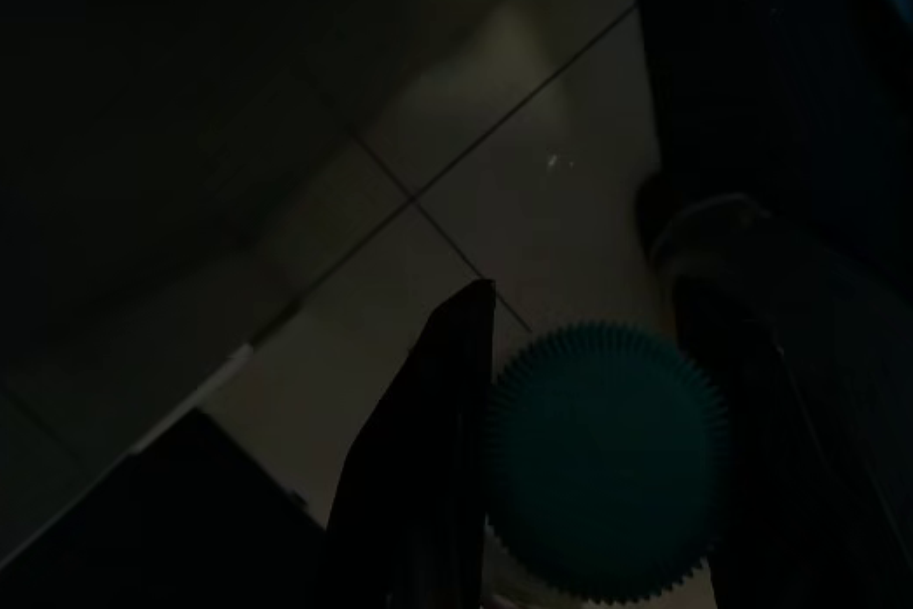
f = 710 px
Set the gripper width for the round teal spiky ball at <606, 449>: how wide is it? around 2.6 centimeters
Find the distance between the round teal spiky ball at <606, 449> and the camera. around 7.7 centimeters
